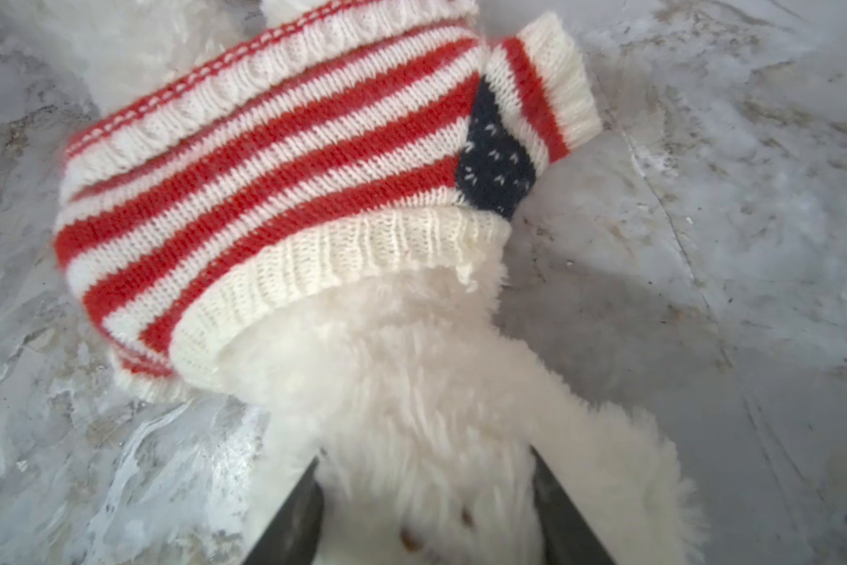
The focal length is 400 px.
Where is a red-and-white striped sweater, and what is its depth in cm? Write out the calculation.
Position in the image: (348, 153)
Endpoints: (70, 288), (578, 57)
Size in the image = √((578 - 70)² + (288 - 57)²) = 558 px
Physical size ≈ 18.2 cm
Distance = focal length · physical size / size in the image = 400 · 18.2 / 558 = 13.0 cm
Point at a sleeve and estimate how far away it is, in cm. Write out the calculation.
Position in the image: (535, 114)
Endpoints: (456, 175), (580, 56)
Size in the image = √((580 - 456)² + (175 - 56)²) = 172 px
Physical size ≈ 5.9 cm
Distance = focal length · physical size / size in the image = 400 · 5.9 / 172 = 13.7 cm
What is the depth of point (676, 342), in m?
0.159
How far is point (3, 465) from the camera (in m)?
0.205
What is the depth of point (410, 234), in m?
0.115
